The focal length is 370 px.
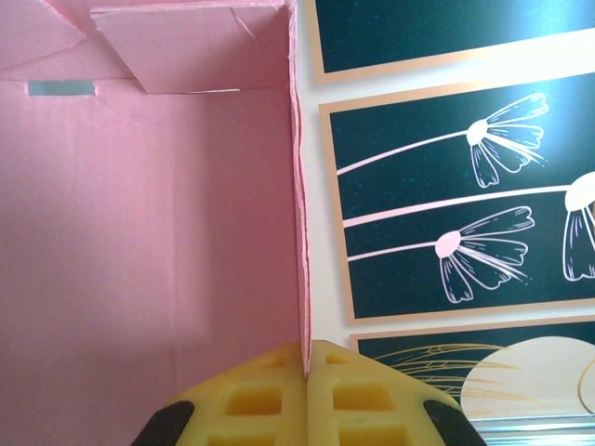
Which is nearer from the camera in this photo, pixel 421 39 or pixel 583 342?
pixel 421 39

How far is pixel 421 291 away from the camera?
0.527 m

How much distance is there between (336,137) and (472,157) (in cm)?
16.4

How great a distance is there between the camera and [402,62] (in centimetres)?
39.1

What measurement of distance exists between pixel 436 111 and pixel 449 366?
0.410 m

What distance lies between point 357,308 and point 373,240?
0.117 meters

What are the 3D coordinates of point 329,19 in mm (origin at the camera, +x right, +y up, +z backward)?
(33, 213, -375)

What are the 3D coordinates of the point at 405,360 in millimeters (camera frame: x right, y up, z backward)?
(176, -215, -591)

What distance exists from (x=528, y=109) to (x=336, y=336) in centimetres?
39.9

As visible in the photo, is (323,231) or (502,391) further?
(502,391)

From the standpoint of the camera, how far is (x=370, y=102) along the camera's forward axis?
16.18 inches

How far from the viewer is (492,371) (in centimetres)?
59.1

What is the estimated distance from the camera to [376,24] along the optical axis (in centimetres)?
37.5

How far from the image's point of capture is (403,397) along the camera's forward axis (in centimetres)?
6.4

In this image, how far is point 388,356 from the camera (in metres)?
0.590

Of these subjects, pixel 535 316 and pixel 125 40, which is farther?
pixel 535 316

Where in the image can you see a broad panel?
(149,241)

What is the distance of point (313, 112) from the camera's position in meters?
0.419
